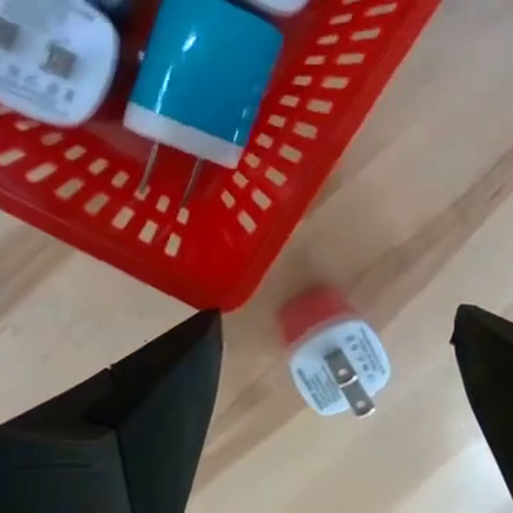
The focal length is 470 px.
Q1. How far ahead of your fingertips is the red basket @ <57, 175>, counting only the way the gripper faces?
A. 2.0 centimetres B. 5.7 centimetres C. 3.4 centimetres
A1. A

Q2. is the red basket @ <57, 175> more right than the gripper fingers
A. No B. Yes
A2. A

